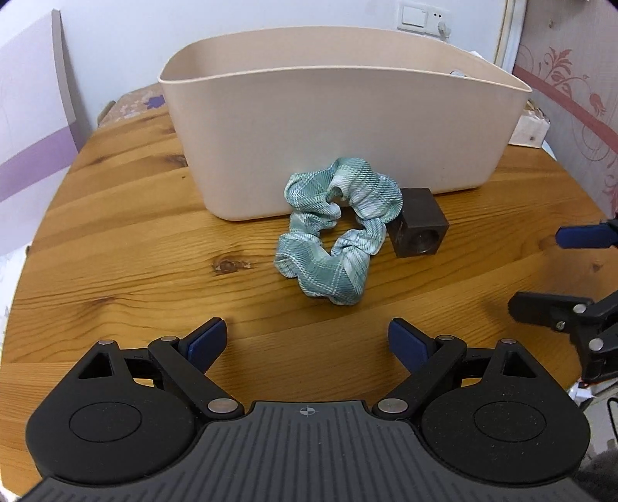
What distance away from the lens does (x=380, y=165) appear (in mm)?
185

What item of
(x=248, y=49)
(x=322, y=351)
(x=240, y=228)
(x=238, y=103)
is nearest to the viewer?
(x=238, y=103)

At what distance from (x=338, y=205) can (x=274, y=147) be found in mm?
54

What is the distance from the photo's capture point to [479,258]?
0.198 m

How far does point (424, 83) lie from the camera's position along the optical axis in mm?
134

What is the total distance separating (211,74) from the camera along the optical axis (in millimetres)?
261

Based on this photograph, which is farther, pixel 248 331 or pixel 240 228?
pixel 240 228

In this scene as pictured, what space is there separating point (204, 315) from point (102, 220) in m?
0.163

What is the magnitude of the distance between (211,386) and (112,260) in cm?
19.0

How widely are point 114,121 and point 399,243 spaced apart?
50.7cm

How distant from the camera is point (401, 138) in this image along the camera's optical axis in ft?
0.551

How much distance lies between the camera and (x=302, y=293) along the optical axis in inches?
7.16

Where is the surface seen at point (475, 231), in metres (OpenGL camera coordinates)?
(0.144, 0.018, -0.216)

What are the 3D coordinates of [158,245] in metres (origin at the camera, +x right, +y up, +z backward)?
(-0.118, 0.006, -0.208)

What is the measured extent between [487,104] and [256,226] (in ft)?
0.645

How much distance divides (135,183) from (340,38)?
285mm

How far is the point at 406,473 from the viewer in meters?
0.039

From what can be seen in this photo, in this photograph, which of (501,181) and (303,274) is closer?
(303,274)

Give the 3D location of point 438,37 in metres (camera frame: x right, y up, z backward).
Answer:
(0.361, 0.587, -0.561)

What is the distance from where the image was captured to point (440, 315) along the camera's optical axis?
0.170m

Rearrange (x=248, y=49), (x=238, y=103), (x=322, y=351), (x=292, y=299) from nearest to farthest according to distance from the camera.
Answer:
1. (x=238, y=103)
2. (x=322, y=351)
3. (x=292, y=299)
4. (x=248, y=49)

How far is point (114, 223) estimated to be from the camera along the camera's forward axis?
0.225 metres

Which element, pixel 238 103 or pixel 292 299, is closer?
pixel 238 103
